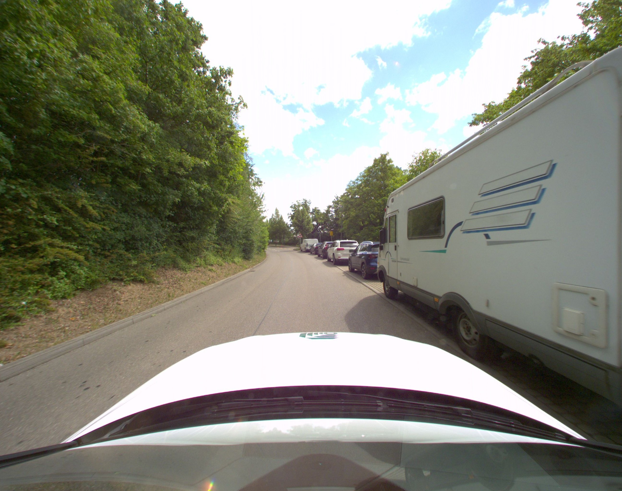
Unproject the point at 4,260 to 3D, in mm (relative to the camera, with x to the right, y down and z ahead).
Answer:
(-5287, 268, 3964)

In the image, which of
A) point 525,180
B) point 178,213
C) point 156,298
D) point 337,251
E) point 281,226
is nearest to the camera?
point 525,180

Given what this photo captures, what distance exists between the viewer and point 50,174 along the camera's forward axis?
471 cm

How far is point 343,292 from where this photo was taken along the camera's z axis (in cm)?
736

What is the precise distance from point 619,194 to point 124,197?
8.45 meters

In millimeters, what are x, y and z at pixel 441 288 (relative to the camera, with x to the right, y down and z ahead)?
(1863, 646, 3444)

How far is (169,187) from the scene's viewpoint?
8.23 m

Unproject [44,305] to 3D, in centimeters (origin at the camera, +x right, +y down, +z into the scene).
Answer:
(-475, 107, 409)

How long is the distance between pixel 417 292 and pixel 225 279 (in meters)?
8.41

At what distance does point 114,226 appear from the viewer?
5.77m

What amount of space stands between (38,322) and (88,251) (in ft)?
6.78

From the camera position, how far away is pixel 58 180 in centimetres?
483

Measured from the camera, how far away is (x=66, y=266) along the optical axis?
15.7 ft

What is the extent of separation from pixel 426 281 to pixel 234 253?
12.4 metres

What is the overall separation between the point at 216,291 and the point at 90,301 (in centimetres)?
349

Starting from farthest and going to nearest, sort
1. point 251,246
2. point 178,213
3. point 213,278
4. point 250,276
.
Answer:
point 251,246 → point 250,276 → point 213,278 → point 178,213

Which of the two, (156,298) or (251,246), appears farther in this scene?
(251,246)

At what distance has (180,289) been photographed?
7196 mm

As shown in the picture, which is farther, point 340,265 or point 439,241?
point 340,265

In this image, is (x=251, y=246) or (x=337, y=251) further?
(x=251, y=246)

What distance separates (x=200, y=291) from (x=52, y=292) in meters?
3.63

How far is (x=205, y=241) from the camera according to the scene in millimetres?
11853

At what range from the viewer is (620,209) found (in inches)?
57.4
